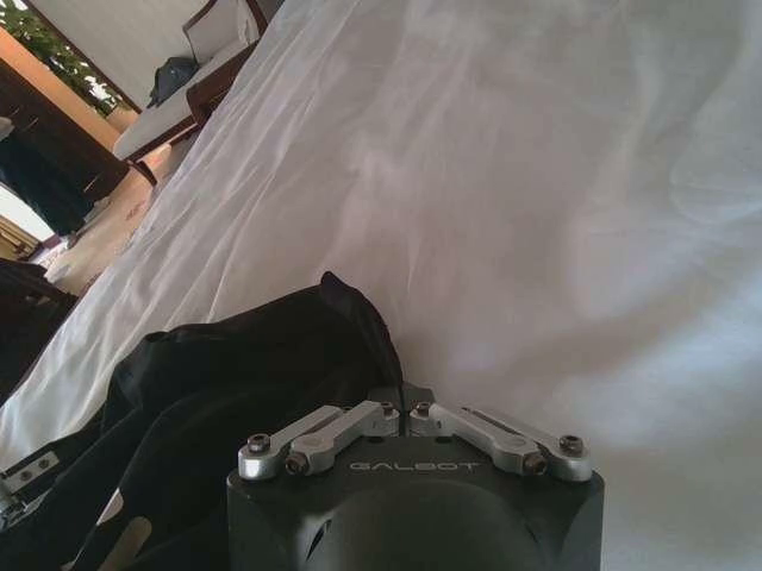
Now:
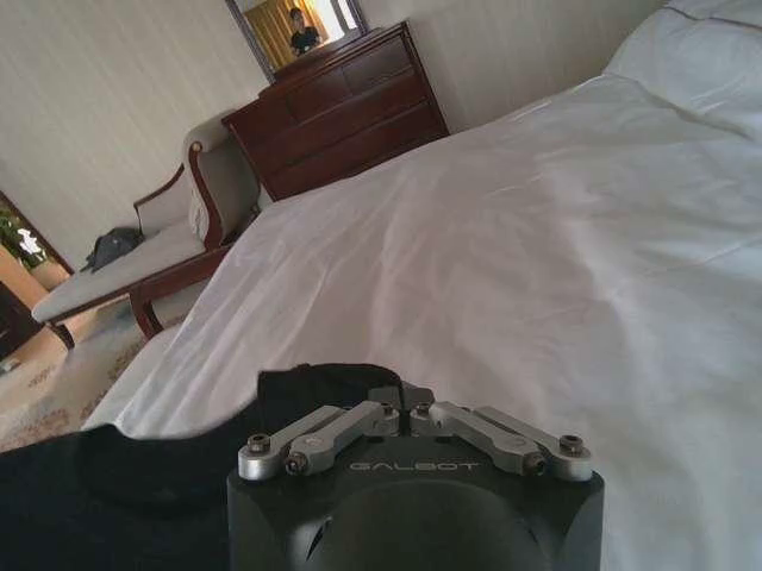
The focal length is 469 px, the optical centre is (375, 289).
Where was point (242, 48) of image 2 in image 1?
out of view
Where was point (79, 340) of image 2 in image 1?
[160, 176]
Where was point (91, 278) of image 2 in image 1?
[157, 113]
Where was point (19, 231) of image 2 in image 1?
[86, 78]
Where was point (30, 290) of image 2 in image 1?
[108, 135]
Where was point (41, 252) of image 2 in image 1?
[110, 98]
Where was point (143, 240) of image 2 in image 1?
[199, 68]
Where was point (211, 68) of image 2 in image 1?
out of view
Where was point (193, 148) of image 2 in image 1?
out of view
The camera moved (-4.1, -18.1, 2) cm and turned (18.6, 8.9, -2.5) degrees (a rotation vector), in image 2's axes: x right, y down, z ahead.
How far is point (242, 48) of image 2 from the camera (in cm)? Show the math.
Match in image 1: out of view, so can't triangulate
Depth ≈ 282.1 cm
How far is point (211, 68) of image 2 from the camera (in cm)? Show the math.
Match in image 1: out of view, so can't triangulate
Depth ≈ 289.9 cm
